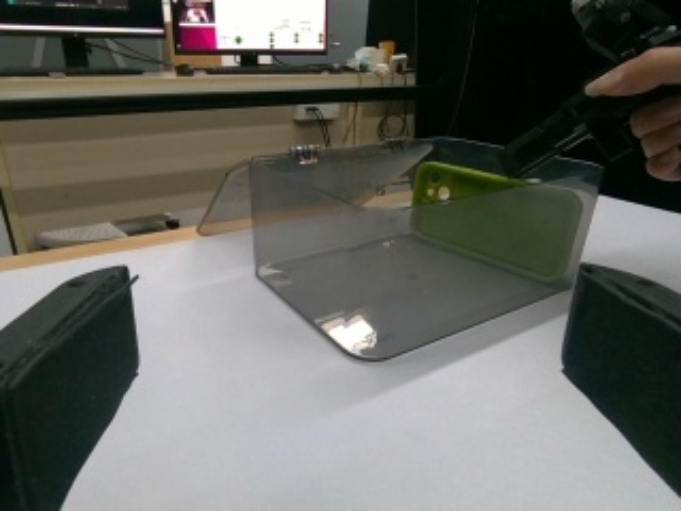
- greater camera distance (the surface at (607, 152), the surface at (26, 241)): the surface at (26, 241)
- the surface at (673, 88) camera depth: 314mm
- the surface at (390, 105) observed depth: 1779mm
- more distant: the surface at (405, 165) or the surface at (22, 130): the surface at (22, 130)
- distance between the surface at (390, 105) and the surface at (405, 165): 1406mm
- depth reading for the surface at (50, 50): 1751mm
